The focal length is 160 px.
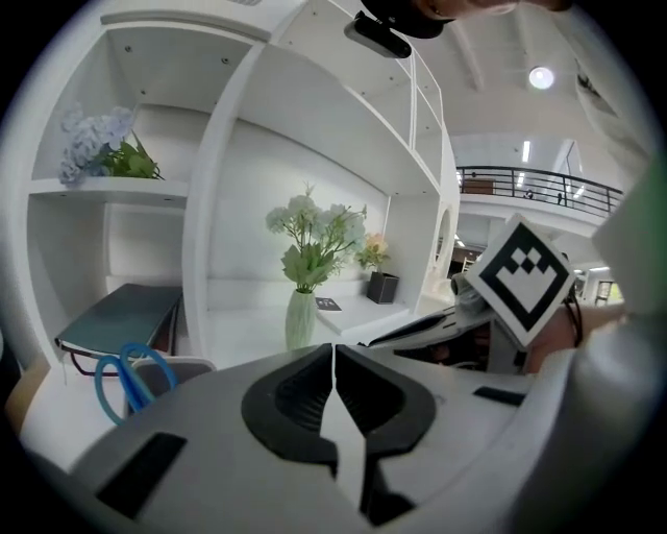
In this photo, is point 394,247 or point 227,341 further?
point 394,247

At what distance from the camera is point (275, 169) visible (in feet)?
1.263

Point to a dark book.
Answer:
(120, 318)

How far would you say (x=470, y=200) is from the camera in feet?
10.327

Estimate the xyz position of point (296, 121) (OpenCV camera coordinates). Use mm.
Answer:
(-92, -356, 299)

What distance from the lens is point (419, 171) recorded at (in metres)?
0.422

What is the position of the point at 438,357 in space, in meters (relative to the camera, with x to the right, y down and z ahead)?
(0.083, 0.072, 0.102)

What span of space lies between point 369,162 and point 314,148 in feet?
0.594

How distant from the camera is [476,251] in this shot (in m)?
4.034

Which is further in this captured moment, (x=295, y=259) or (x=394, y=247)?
(x=394, y=247)

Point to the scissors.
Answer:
(126, 374)

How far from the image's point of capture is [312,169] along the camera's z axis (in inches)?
17.76

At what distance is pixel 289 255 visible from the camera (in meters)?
0.228

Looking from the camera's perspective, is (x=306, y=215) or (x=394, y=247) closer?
(x=306, y=215)

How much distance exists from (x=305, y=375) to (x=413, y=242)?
0.682m

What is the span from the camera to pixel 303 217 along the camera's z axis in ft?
0.733

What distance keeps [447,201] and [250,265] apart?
1.748m

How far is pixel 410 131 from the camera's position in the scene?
0.336 metres

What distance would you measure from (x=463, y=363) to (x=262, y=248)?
46.6cm
